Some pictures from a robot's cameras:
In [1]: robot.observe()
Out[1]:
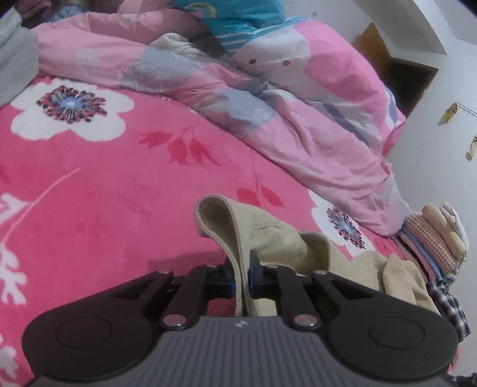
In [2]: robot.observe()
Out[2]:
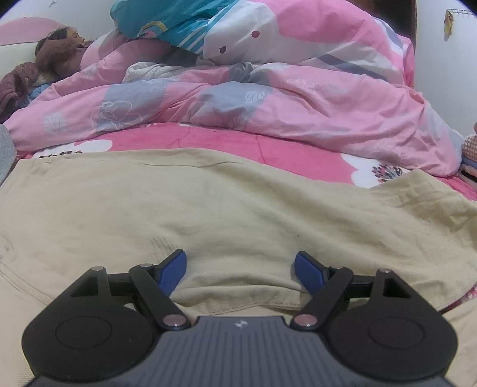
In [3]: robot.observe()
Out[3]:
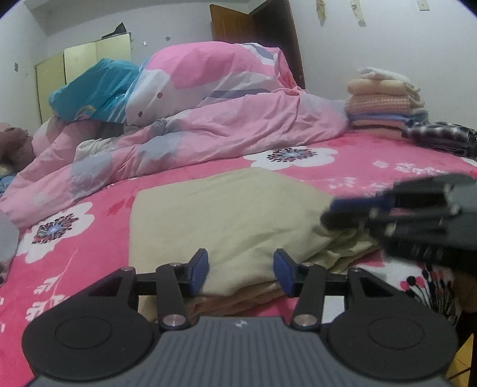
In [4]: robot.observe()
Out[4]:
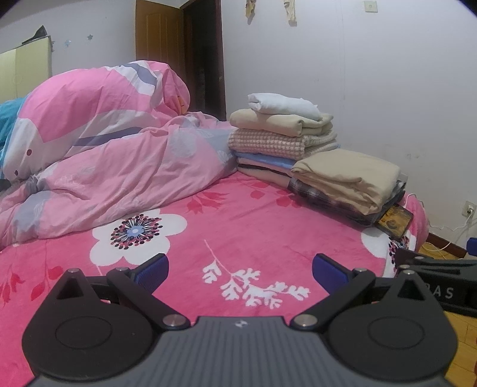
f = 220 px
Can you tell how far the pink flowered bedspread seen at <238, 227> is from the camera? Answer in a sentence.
The range from the camera to the pink flowered bedspread seen at <238, 227> is 484 millimeters.
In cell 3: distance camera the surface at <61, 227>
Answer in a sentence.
The camera sees the surface at <61, 227> at a depth of 361 millimeters.
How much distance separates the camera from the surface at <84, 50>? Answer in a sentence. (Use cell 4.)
The distance from the camera to the surface at <84, 50> is 1516 millimeters.
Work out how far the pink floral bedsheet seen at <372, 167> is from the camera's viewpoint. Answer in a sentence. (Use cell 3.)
The pink floral bedsheet seen at <372, 167> sits 387 millimeters from the camera.
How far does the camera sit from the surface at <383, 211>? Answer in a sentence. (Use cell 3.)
The distance between the lens and the surface at <383, 211> is 142 millimeters.
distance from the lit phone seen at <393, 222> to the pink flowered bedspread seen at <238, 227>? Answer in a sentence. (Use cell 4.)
The segment joining the lit phone seen at <393, 222> and the pink flowered bedspread seen at <238, 227> has a length of 380 millimeters.
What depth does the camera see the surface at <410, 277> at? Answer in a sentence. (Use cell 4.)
The camera is separated from the surface at <410, 277> by 72 millimeters.
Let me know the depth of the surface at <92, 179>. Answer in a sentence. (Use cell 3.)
The depth of the surface at <92, 179> is 530 millimeters.
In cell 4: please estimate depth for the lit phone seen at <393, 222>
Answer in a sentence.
The distance from the camera to the lit phone seen at <393, 222> comes out to 449 millimeters.
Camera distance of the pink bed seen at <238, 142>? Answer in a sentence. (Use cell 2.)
The range from the camera to the pink bed seen at <238, 142> is 375 millimeters.
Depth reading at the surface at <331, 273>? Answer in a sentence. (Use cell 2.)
The z-distance from the camera to the surface at <331, 273> is 101 millimeters.
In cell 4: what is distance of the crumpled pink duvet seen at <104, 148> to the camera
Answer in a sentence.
From where the picture was taken, the crumpled pink duvet seen at <104, 148> is about 575 millimeters away.
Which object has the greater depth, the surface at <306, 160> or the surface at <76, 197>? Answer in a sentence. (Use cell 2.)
Seen from the camera, of the surface at <306, 160> and the surface at <76, 197> the further one is the surface at <306, 160>.
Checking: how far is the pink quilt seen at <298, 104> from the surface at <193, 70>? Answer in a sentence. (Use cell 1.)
The actual distance between the pink quilt seen at <298, 104> and the surface at <193, 70> is close to 306 millimeters.
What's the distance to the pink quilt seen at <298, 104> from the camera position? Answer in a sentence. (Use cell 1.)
Looking through the camera, the pink quilt seen at <298, 104> is about 582 millimeters away.
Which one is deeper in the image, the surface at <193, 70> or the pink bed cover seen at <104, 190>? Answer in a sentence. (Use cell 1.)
Between the pink bed cover seen at <104, 190> and the surface at <193, 70>, the one lying at greater depth is the surface at <193, 70>.
